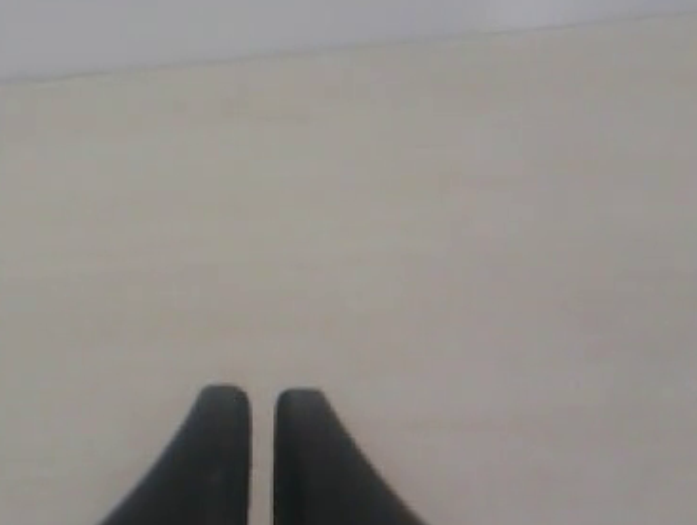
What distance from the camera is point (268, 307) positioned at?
0.43 meters

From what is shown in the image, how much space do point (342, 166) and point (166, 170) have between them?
0.11 meters

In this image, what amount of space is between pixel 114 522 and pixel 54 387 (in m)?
0.34

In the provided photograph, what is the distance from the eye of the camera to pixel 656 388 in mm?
379

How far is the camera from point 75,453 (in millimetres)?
365

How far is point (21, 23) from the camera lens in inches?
24.74

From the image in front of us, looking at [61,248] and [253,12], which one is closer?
[61,248]

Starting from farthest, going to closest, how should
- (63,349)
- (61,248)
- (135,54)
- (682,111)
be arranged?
(135,54) → (682,111) → (61,248) → (63,349)

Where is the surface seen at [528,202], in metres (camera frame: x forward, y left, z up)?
(0.492, -0.093, 0.031)

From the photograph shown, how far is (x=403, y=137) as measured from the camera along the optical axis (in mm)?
559

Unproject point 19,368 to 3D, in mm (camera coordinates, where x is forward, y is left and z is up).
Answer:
(410, 147, -47)

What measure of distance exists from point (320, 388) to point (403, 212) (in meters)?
0.14

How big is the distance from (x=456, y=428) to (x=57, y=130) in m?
0.36

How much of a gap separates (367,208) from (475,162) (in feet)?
0.24

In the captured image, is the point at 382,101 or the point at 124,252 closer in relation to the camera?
the point at 124,252

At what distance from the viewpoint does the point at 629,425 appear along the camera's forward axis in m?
0.36

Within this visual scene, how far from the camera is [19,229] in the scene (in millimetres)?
505

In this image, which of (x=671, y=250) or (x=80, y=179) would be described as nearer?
(x=671, y=250)

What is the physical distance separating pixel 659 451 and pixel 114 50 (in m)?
0.46

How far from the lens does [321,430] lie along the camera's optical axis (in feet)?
0.33

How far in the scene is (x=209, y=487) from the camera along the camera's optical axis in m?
0.09

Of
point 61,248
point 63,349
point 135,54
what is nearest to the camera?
point 63,349

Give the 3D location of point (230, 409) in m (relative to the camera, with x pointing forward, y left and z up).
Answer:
(0.107, 0.014, -0.017)
